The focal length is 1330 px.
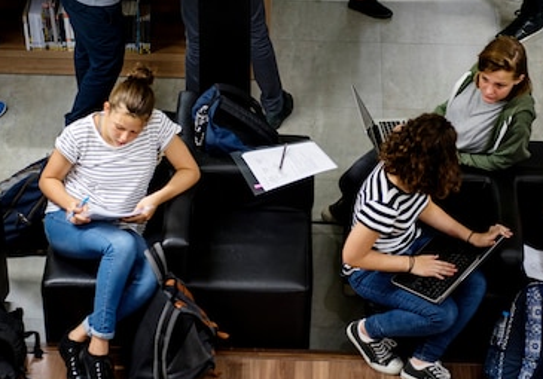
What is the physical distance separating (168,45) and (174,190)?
6.69 ft

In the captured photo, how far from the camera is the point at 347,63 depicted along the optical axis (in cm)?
705

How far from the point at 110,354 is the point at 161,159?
783 mm

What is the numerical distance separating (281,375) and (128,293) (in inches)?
26.9

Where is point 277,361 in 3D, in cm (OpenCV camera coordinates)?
(2, 66, 514)

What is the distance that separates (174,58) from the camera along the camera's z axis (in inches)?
269

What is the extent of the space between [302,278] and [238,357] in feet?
1.40

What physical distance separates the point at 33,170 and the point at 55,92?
130 centimetres

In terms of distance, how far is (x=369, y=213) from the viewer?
4713 millimetres

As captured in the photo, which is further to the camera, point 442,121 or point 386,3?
point 386,3

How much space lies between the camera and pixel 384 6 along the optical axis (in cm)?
746

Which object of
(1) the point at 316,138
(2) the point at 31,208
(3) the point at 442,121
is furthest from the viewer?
(1) the point at 316,138

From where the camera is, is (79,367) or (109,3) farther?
(109,3)

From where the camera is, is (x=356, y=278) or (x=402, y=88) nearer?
(x=356, y=278)

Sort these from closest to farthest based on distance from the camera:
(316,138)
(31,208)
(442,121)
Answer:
1. (442,121)
2. (31,208)
3. (316,138)

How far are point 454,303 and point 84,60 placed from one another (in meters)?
2.32

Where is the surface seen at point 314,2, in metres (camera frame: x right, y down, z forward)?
(0.24, -1.06, 7.53)

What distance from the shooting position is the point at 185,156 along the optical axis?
16.6ft

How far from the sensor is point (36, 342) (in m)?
5.10

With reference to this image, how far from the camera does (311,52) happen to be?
713 centimetres

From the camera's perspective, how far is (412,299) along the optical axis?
4.89 meters

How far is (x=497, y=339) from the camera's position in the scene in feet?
16.4

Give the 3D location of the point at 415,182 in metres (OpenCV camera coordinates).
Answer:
(0.50, -0.03, 4.62)
